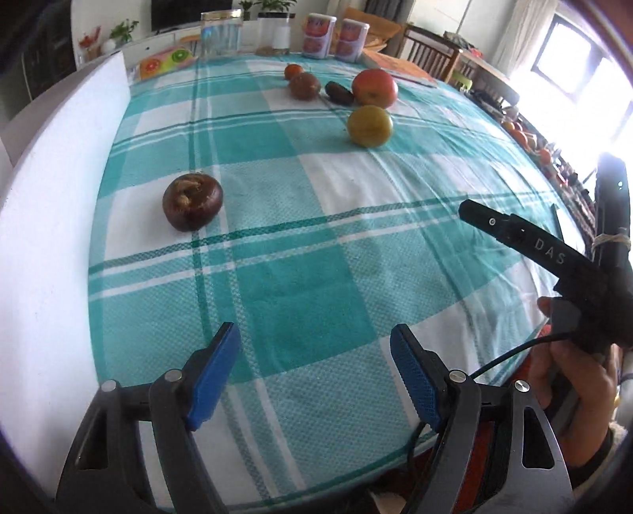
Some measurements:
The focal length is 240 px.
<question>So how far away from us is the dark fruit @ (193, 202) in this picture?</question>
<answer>Close to 5.7 in.</answer>
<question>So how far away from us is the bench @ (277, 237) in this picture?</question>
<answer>Close to 6.7 in.</answer>
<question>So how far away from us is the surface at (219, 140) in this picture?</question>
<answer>Close to 8.4 in.</answer>
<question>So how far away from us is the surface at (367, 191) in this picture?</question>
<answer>Close to 8.2 in.</answer>
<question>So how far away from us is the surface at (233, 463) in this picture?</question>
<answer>Close to 3.8 in.</answer>
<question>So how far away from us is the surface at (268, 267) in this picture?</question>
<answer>Close to 6.2 in.</answer>
